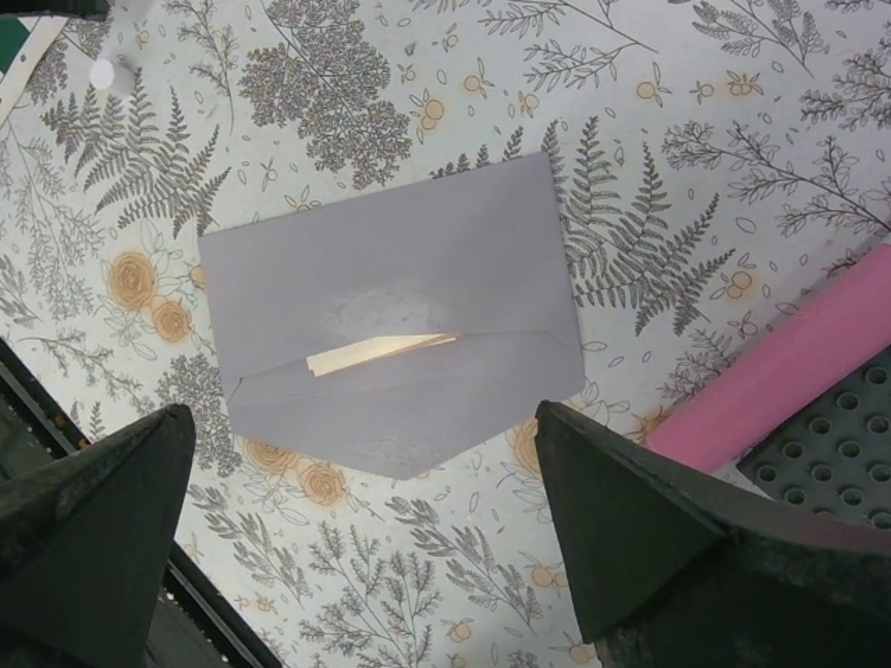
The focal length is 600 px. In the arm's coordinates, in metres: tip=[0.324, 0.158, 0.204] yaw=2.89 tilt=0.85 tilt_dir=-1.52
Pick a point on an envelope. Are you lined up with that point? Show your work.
Envelope: at (428, 260)
Going straight down, the gripper lands at: (479, 348)
Gap right in the picture ≈ -0.030 m
Gap up in the picture ≈ 0.049 m
Picture right, in the arm's axes = (cos(yaw), sin(yaw)) = (cos(2.89), sin(2.89)) = (-0.969, 0.249)
Picture up, in the arm's axes = (-sin(yaw), cos(yaw)) = (-0.249, -0.969)
Move = gap right × picture right + gap up × picture up = -0.030 × (-0.969, 0.249) + 0.049 × (-0.249, -0.969) = (0.017, -0.055) m
New position = tip + move = (0.324, 0.158) + (0.017, -0.055) = (0.341, 0.103) m
Length of the move = √(0.017² + (-0.055)²) = 0.058 m
Lined up (within 0.02 m)? 0.058 ≥ 0.02, so no
